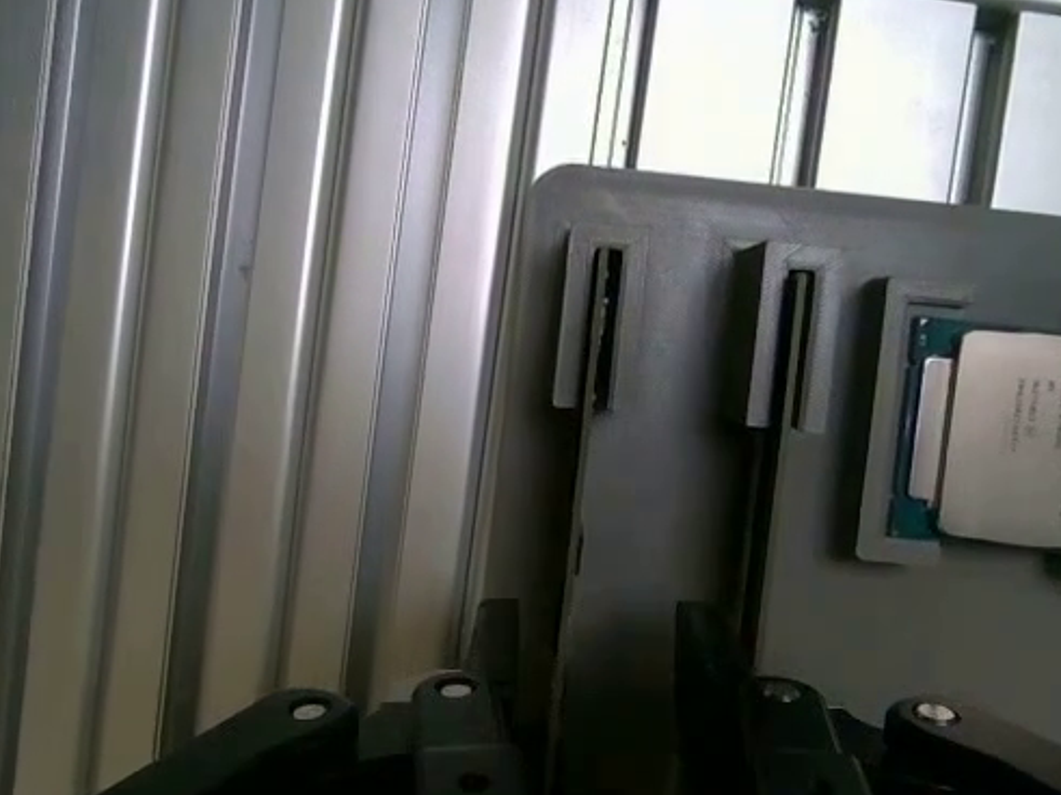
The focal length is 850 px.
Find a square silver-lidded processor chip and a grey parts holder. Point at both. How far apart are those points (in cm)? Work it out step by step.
Square silver-lidded processor chip: pixel (1042, 422), depth ≈ 16.7 cm
Grey parts holder: pixel (701, 357), depth ≈ 18.1 cm
Difference across the image ≈ 6.7 cm
Depth difference = 18.1 − 16.7 = 1.4 cm
Straight-line distance = √(difference across the image² + depth difference²) = √(6.7² + 1.4²) = 6.8 cm
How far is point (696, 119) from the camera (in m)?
0.19
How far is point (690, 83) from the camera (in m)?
0.19
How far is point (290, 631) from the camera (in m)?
0.19
